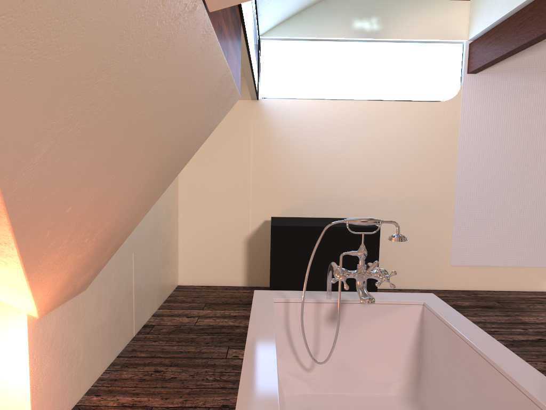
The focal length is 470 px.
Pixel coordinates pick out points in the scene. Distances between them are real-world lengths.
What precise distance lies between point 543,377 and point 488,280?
401 centimetres

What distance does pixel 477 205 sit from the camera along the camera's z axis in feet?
15.9

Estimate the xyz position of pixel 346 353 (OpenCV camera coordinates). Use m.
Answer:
(0.31, 0.54, 1.96)

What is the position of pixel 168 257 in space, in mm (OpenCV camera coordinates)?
(-984, 317, 4460)

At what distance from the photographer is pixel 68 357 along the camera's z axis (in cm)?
229

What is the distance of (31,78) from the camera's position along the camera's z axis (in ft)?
2.32

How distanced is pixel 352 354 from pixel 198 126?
3.76 feet

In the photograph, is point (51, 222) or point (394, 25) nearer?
point (51, 222)

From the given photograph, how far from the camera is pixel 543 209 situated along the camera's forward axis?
191 inches

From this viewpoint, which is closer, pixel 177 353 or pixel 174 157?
pixel 174 157

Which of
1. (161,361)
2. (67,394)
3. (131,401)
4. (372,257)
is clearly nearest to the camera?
(67,394)

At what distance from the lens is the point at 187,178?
4.81 metres

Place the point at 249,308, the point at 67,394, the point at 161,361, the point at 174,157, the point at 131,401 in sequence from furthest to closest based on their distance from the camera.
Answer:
the point at 249,308
the point at 161,361
the point at 131,401
the point at 67,394
the point at 174,157

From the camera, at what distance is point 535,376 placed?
1.25 m

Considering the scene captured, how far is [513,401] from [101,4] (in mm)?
1298

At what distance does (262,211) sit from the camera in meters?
4.85

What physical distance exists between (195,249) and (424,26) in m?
3.21

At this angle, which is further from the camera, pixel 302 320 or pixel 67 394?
pixel 67 394

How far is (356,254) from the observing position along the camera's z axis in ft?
5.89

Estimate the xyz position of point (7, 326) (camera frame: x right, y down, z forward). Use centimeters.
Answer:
(-106, 41, 189)

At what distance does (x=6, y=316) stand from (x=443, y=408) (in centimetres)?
170

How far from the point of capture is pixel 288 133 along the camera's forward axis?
4767 mm

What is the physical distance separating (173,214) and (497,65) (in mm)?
3539
